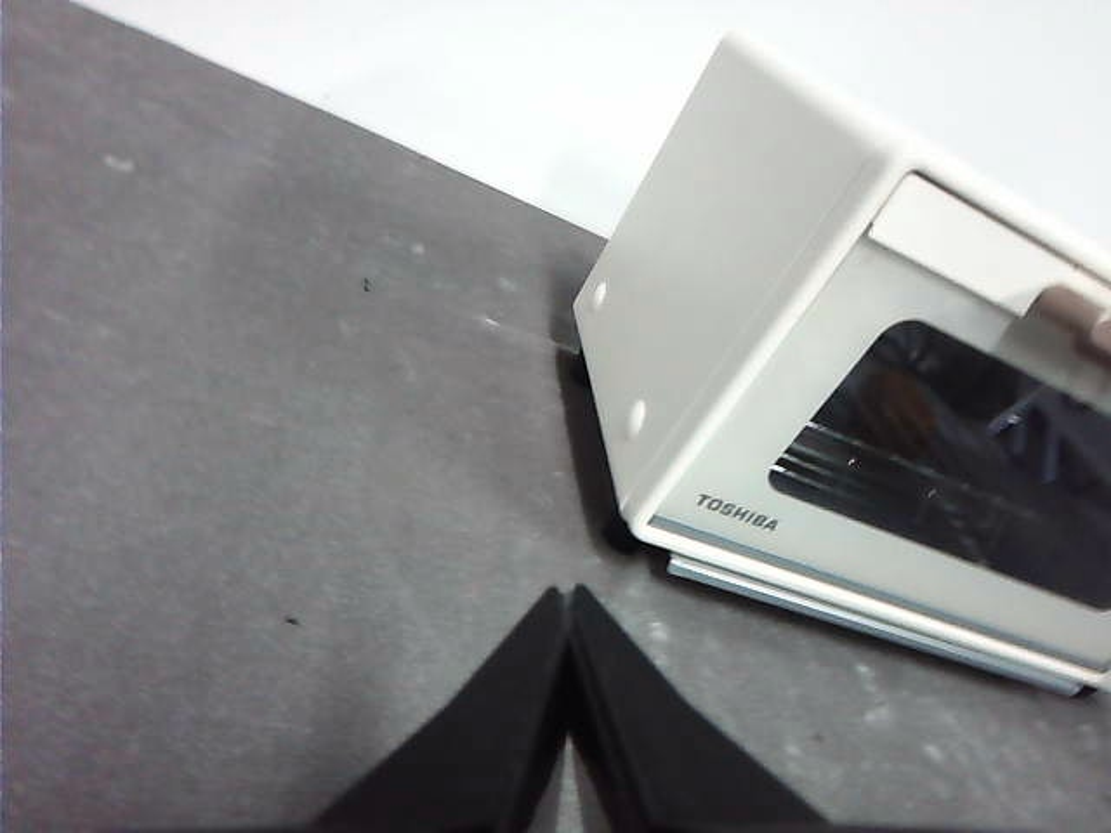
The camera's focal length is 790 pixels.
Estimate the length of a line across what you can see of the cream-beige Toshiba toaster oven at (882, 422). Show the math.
Actual size ≈ 19.6 cm
Edges: (779, 605), (1009, 198)
Apparent size = √((1009 − 779)² + (605 − 198)²) = 467 px
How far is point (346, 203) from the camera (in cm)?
53.6
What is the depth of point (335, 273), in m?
0.451
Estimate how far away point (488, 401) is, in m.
0.418
